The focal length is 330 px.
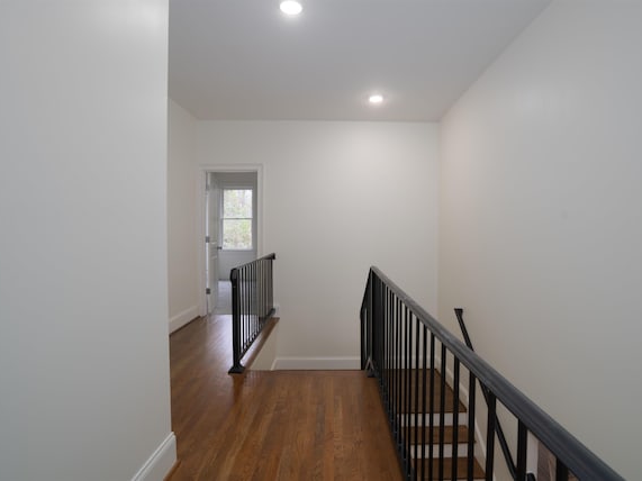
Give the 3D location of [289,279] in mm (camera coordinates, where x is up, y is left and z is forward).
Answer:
(-540, 429, 4603)

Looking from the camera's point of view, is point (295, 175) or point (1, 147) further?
point (295, 175)

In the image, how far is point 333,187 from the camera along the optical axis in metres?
4.53

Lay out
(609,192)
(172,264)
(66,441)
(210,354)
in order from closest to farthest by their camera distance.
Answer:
(66,441), (609,192), (210,354), (172,264)

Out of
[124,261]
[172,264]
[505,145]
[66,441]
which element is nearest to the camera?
[66,441]

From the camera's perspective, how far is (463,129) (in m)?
3.62

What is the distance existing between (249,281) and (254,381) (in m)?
1.01

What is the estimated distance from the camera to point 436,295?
14.8 feet

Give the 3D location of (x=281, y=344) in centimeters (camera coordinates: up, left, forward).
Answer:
(-145, 54, 461)

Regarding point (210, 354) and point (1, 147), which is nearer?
point (1, 147)

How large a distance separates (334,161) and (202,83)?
6.06 ft

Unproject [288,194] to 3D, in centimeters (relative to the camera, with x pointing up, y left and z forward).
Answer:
(62, 44, 455)

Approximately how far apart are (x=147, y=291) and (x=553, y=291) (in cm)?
234

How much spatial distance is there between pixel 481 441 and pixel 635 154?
116 inches

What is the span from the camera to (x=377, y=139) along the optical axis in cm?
451

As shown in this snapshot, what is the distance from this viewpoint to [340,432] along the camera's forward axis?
2.01m

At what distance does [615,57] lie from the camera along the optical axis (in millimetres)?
1582

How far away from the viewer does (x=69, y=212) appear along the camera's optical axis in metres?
1.04

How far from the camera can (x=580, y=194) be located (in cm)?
183

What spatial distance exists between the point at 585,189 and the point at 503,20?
1373mm

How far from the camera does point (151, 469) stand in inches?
58.9

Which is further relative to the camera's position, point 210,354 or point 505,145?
point 210,354

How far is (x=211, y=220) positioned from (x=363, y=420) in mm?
3664
